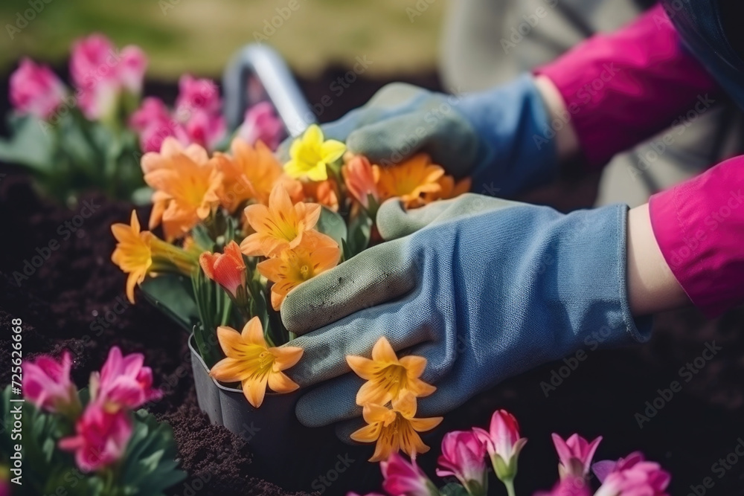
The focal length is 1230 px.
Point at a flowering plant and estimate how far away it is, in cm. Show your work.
Pixel: (269, 256)
Edge pixels: (147, 152), (439, 420)
Size in the image = sqrt((439 - 147)^2 + (420 - 152)^2) = 396 px
Physical size ≈ 25.4 cm
Depth = focal length * physical size / size in the image = 1230 * 25.4 / 396 = 78.9 cm
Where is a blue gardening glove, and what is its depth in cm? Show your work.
Pixel: (463, 298)
Edge pixels: (293, 343), (623, 256)
Size in the image = sqrt((623 - 293)^2 + (343 - 256)^2) = 341 px
Physical size ≈ 20.8 cm
Depth = focal length * physical size / size in the image = 1230 * 20.8 / 341 = 75.0 cm
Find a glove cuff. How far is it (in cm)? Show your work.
Pixel: (510, 137)
Edge pixels: (504, 85), (518, 191)
Size in the image = sqrt((518 - 504)^2 + (191 - 85)^2) = 107 px
Physical size ≈ 8.1 cm
Depth = focal length * physical size / size in the image = 1230 * 8.1 / 107 = 93.1 cm
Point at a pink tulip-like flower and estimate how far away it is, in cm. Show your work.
Pixel: (104, 73)
Edge pixels: (86, 117), (115, 47)
Size in the image = sqrt((115 - 86)^2 + (117 - 47)^2) = 76 px
Physical size ≈ 6.4 cm
Depth = focal length * physical size / size in the image = 1230 * 6.4 / 76 = 103.6 cm
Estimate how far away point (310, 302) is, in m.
0.741
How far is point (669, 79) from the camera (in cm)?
94.6
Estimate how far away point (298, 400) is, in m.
0.766
